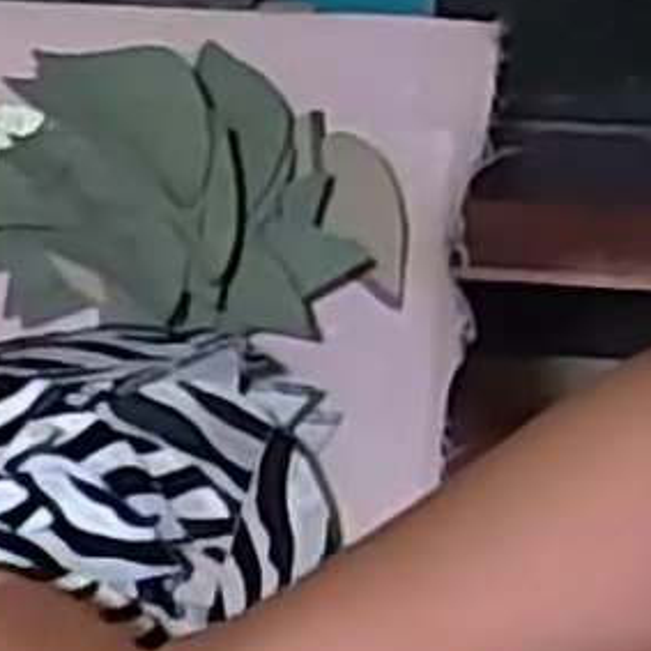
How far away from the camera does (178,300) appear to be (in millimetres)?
617

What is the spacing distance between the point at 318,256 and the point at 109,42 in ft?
0.46

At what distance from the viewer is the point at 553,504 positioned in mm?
432

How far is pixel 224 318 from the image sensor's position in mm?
619

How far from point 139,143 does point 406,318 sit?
124 millimetres

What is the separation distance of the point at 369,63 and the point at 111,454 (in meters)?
0.21

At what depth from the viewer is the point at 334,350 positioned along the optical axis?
2.081ft

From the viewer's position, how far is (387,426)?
629 mm

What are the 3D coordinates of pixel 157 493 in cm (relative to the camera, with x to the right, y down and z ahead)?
(-6.0, 5.9, 58.3)

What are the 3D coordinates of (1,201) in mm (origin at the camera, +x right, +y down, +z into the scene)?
(-129, -49, 640)

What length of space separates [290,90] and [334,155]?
0.04 m

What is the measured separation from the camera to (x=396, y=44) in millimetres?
686

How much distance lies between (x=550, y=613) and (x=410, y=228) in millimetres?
244

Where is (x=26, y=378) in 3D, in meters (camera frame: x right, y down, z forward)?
(-0.109, 0.020, 0.594)

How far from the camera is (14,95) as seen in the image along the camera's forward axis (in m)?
0.67

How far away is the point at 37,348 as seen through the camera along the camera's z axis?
0.61 metres

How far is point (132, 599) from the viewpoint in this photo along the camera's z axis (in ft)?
1.89

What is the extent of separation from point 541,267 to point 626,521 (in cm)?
82.4
